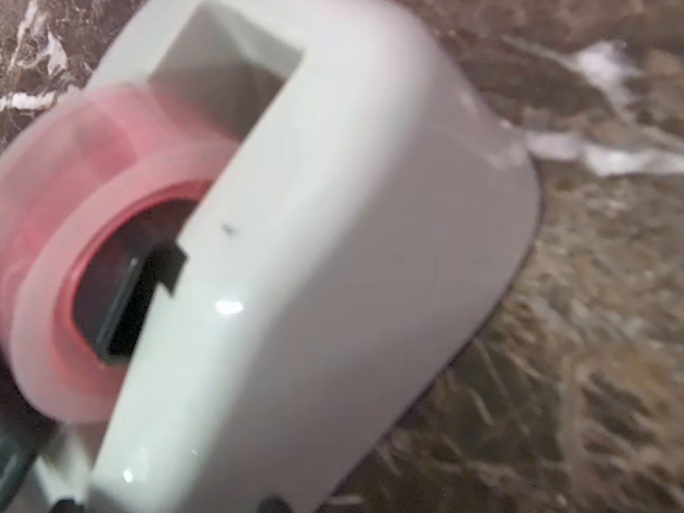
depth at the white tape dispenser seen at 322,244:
0.07 metres
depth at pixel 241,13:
0.08 metres
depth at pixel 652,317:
0.10 metres
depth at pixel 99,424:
0.10 metres
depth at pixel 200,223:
0.07 metres
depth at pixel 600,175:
0.11 metres
